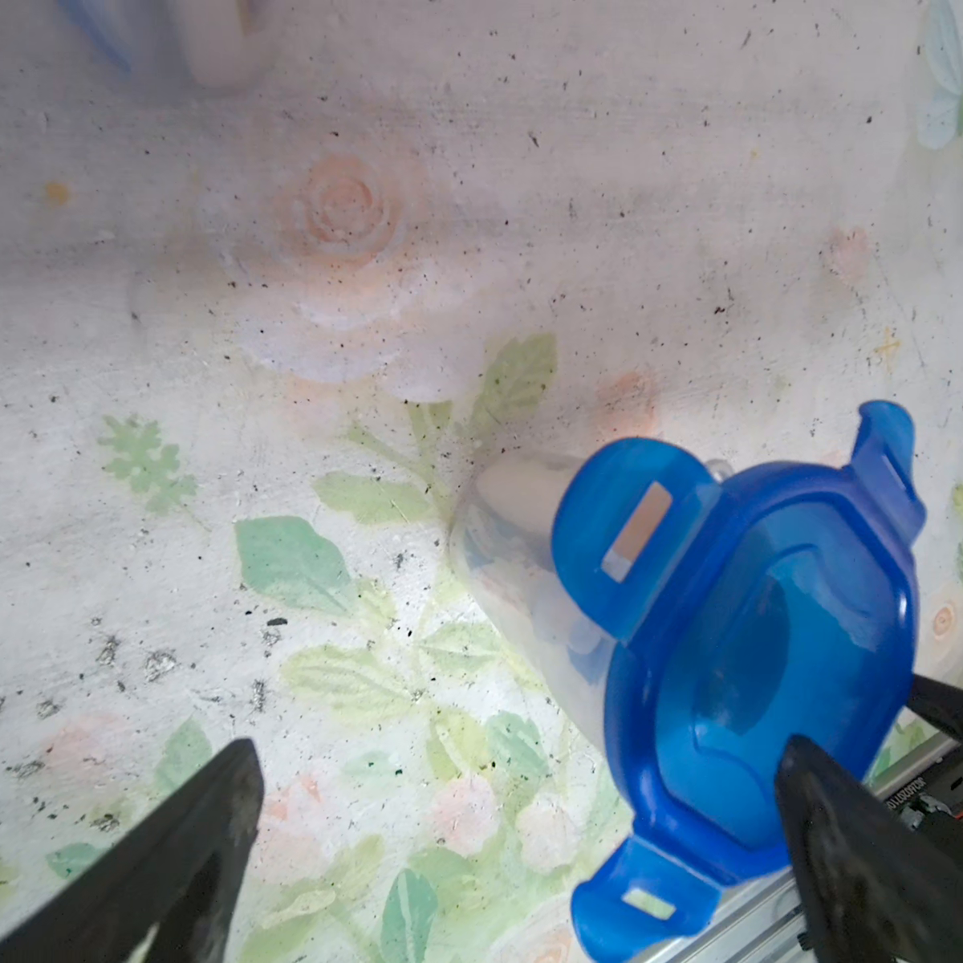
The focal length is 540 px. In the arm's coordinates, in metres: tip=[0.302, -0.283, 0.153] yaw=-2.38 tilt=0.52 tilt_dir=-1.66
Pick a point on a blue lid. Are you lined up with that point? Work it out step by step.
Blue lid: at (748, 583)
Spot straight below the gripper: (391, 552)
Error right in the picture ≈ 0.050 m
Error up in the picture ≈ 0.025 m (measured in the arm's xy plane; from this camera angle, the point appears below the landing spot)
Picture right, in the arm's axes = (cos(yaw), sin(yaw)) = (cos(-2.38), sin(-2.38)) = (-0.724, -0.690)
Picture up, in the arm's axes = (-sin(yaw), cos(yaw)) = (0.690, -0.724)
Move = error right × picture right + error up × picture up = 0.050 × (-0.724, -0.690) + 0.025 × (0.690, -0.724) = (-0.019, -0.053) m
Goal = tip + move = (0.302, -0.283) + (-0.019, -0.053) = (0.283, -0.336) m
Length of the move = √((-0.019)² + (-0.053)²) = 0.056 m
Lined up (within 0.02 m)? 0.056 ≥ 0.02, so no
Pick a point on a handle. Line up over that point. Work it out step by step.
Handle: at (615, 928)
Spot straight below the gripper: (391, 552)
Error right in the picture ≈ 0.022 m
Error up in the picture ≈ -0.043 m
Picture right, in the arm's axes = (cos(yaw), sin(yaw)) = (cos(-2.38), sin(-2.38)) = (-0.724, -0.690)
Picture up, in the arm's axes = (-sin(yaw), cos(yaw)) = (0.690, -0.724)
Move = error right × picture right + error up × picture up = 0.022 × (-0.724, -0.690) + (-0.043) × (0.690, -0.724) = (-0.046, 0.016) m
Goal = tip + move = (0.302, -0.283) + (-0.046, 0.016) = (0.256, -0.267) m
Length of the move = √((-0.046)² + 0.016²) = 0.049 m
Already lined up (within 0.02 m)? 0.049 ≥ 0.02, so no
